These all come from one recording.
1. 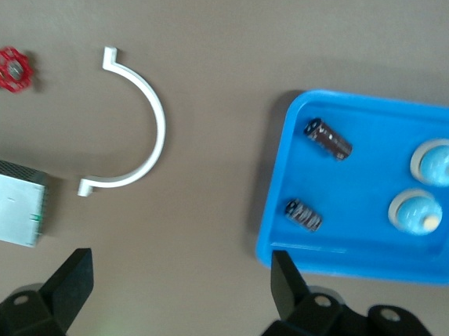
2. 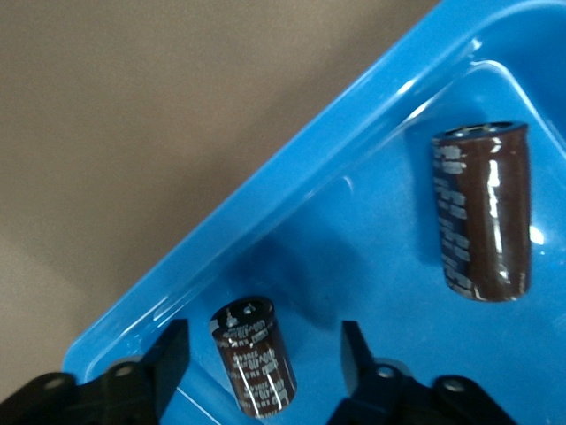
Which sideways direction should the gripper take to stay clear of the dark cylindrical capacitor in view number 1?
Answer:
left
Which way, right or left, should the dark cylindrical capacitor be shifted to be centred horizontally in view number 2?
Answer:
left
